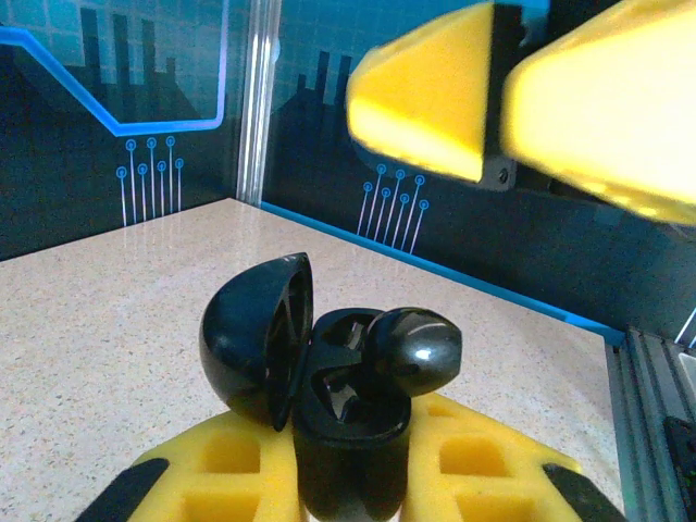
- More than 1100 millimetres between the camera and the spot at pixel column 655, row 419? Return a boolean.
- False
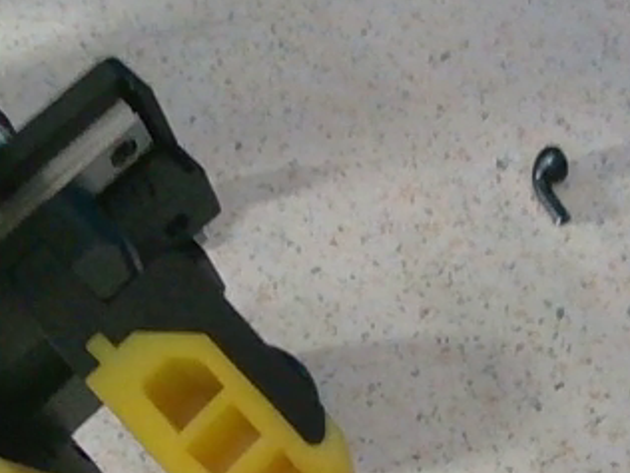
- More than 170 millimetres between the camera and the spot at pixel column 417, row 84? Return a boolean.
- True
